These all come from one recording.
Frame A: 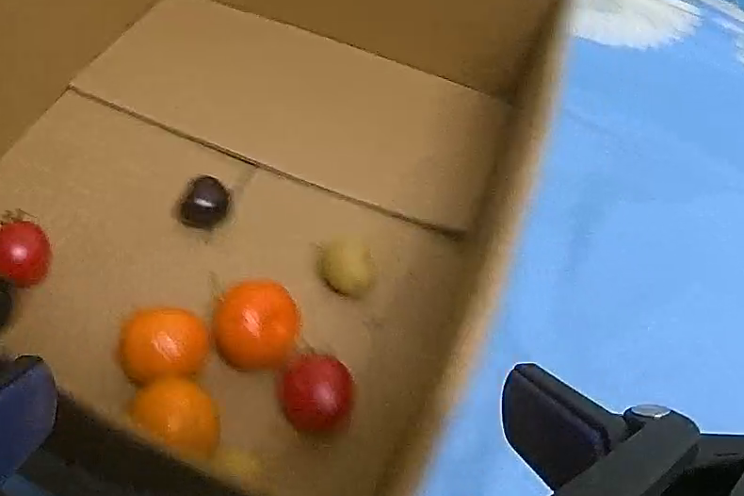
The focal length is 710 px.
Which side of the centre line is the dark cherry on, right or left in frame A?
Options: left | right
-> left
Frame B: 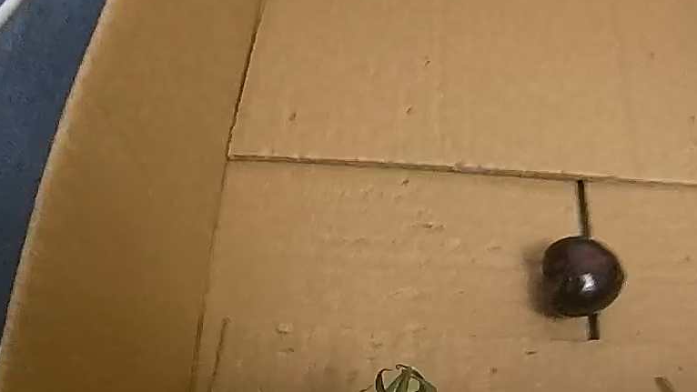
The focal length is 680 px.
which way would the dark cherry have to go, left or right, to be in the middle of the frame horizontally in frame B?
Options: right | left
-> left
